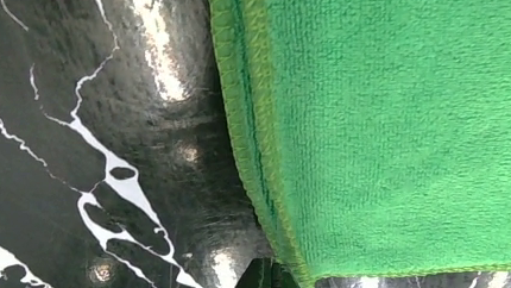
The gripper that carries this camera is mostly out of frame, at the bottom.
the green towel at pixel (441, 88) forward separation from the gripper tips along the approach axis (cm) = 2.1
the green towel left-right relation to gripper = right
